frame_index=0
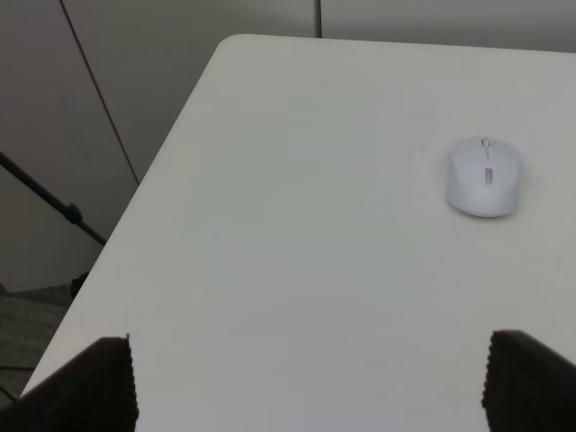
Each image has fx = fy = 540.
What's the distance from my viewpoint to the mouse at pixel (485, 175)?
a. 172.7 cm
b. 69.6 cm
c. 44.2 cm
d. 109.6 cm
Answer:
c
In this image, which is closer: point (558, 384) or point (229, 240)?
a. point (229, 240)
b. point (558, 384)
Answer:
b
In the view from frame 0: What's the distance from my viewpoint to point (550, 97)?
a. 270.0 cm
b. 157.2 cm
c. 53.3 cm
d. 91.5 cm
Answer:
c
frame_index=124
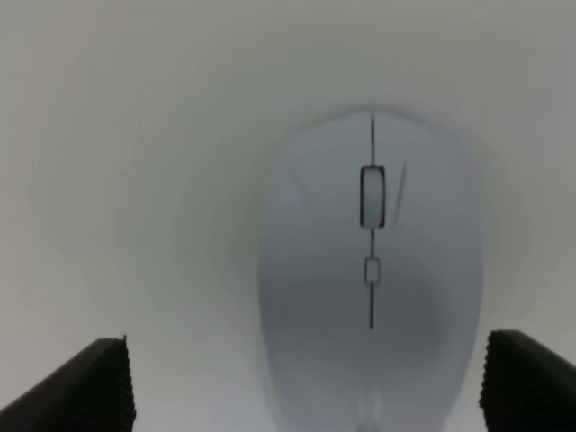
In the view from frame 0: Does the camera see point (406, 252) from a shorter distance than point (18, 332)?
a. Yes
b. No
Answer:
a
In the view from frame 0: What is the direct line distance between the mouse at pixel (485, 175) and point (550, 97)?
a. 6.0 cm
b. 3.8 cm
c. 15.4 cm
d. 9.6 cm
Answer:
c
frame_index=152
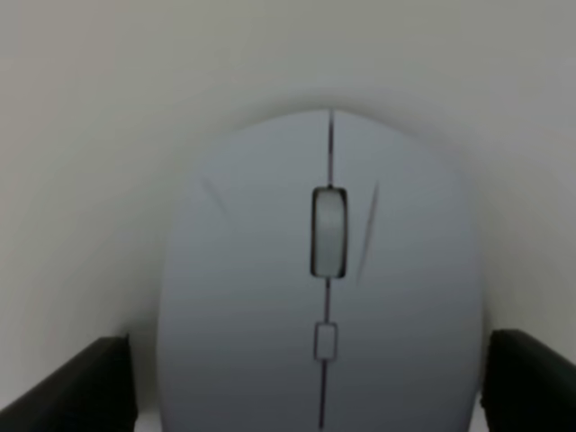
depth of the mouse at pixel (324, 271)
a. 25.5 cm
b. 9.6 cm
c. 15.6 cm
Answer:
b
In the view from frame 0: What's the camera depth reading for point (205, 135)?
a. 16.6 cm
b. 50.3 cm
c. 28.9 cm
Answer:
b
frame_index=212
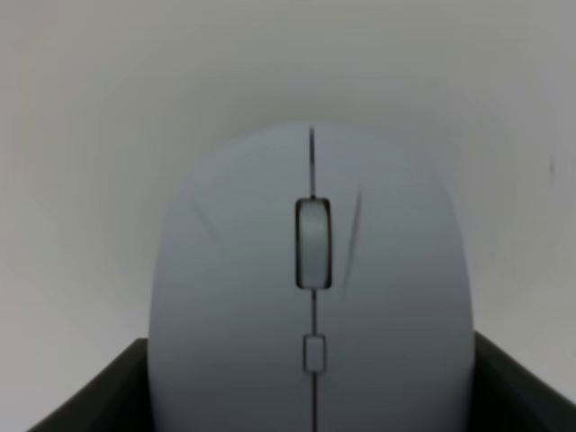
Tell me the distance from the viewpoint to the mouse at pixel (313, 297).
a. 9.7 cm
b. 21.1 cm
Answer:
a
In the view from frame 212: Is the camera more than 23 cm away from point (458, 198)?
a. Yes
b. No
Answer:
b
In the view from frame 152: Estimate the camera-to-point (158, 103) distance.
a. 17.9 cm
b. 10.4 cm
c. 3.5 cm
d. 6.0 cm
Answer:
b
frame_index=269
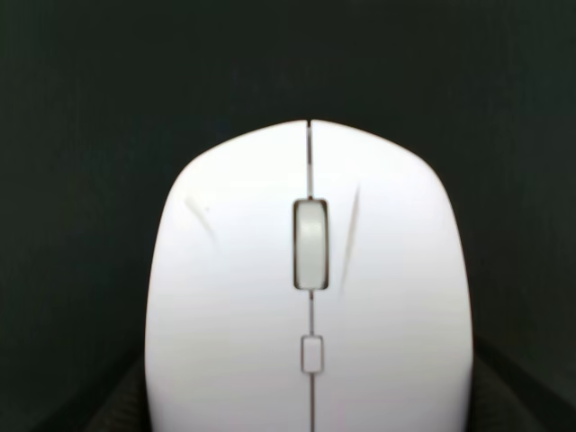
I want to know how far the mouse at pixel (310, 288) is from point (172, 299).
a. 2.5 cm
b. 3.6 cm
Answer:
a
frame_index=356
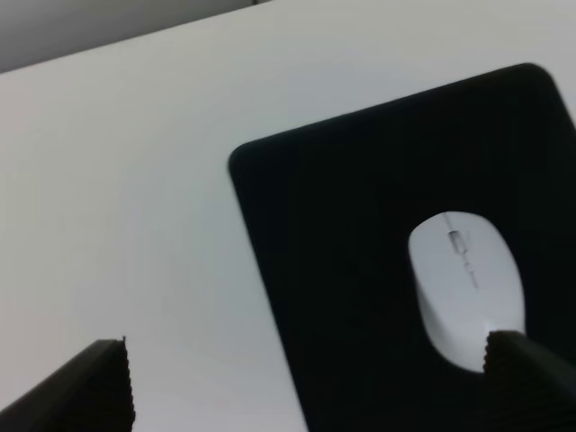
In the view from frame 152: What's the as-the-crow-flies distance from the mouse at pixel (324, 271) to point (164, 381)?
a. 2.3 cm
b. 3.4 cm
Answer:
b
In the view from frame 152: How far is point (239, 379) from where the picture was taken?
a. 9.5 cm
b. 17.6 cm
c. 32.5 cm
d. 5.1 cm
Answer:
a
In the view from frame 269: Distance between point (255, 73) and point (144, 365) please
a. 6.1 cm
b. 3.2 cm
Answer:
a
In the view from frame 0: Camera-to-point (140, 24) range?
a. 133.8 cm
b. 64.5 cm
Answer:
b
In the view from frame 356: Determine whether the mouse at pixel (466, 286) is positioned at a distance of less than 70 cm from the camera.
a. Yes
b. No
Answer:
a
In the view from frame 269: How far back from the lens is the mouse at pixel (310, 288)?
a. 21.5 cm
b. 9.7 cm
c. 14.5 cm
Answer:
b
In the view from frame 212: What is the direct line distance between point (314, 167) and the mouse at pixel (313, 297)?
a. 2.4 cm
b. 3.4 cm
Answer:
a
